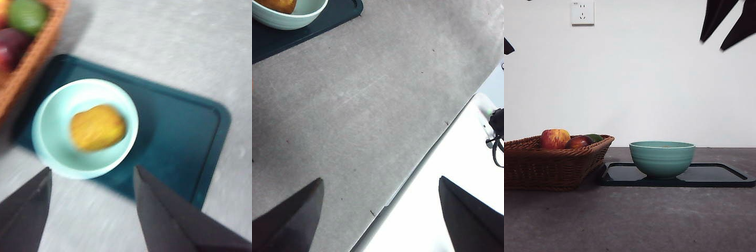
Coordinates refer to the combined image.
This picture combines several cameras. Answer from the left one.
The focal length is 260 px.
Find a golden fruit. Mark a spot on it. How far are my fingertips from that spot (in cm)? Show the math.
Where the fingertips would meet: pixel (93, 174), depth ≈ 12.3 cm
Golden fruit: pixel (27, 15), depth ≈ 37.0 cm
Ahead = object depth - fingertip depth = 37.0 - 12.3 = 24.7 cm
Right of the fingertips ≈ -9.1 cm
Down from the fingertips ≈ -16.6 cm
Straight-line distance = √(ahead² + right² + down²) = √(24.7² + (-9.1)² + (-16.6)²) = 31.1 cm
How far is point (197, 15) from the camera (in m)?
0.396
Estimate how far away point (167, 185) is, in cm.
31.5
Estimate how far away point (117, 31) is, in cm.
41.2
